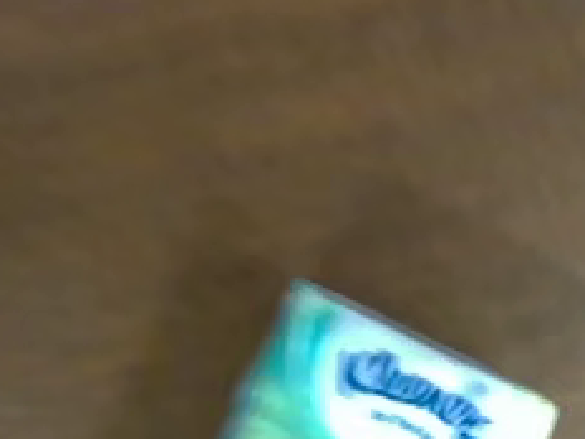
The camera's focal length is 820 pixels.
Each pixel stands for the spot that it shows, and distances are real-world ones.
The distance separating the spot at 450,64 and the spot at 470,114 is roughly 1.2 centimetres.
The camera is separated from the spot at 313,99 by 17.7 centimetres.
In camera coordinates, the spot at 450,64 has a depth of 17.7 centimetres.
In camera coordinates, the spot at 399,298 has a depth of 17.3 centimetres.
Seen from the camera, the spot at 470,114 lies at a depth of 17.6 centimetres.
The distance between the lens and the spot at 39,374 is 17.3 centimetres.
